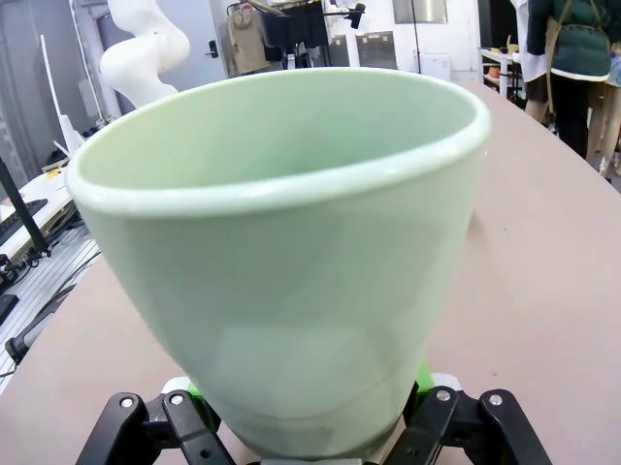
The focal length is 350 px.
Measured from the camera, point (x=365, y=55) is 341 cm away.
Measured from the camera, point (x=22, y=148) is 207 cm away.
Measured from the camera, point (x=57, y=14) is 220 cm away.
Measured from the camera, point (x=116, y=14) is 58 cm away.
